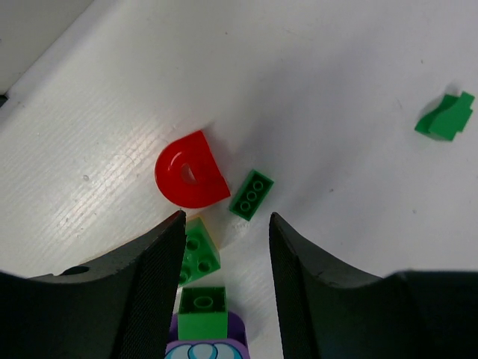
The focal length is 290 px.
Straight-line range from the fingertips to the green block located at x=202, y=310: eight centimetres.
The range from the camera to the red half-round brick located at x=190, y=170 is nineteen centimetres.
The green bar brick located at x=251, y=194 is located five centimetres from the end effector's fingertips.
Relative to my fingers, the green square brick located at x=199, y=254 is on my left.
